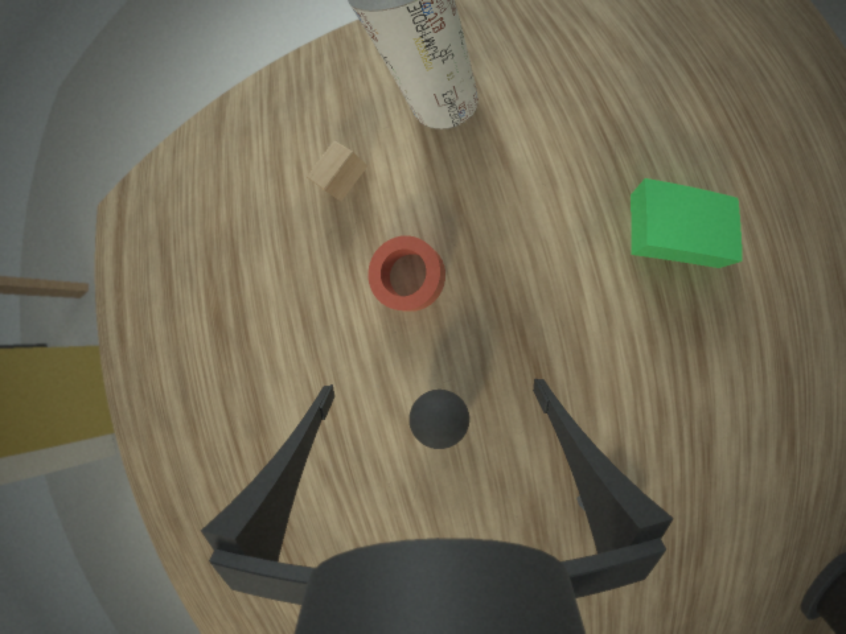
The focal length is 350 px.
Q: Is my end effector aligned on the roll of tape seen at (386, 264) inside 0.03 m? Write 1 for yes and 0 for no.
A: 0
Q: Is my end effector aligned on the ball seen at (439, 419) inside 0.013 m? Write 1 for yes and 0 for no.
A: 0
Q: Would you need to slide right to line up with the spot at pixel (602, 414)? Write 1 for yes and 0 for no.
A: 1
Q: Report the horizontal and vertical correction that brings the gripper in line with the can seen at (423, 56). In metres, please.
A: left by 0.006, up by 0.182
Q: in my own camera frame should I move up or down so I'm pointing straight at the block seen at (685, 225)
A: up
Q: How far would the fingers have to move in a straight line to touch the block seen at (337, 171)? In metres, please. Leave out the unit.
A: 0.168
